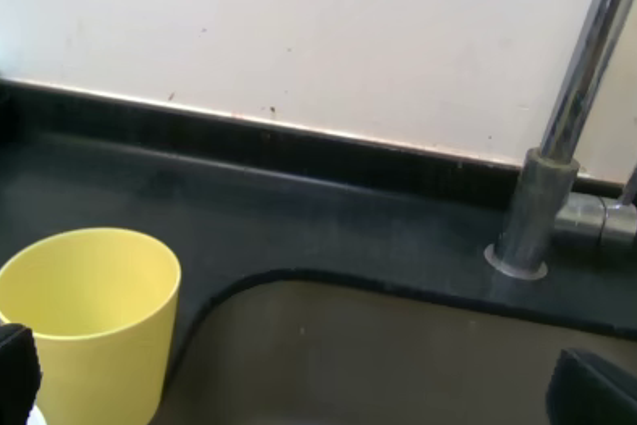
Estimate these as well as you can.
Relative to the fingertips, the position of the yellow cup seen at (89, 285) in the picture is higher.
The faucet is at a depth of 378 mm.
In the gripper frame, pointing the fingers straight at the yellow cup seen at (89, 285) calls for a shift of 105 mm left and 96 mm down.
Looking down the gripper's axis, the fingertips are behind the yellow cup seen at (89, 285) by 137 mm.
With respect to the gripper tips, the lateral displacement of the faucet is 214 mm right.
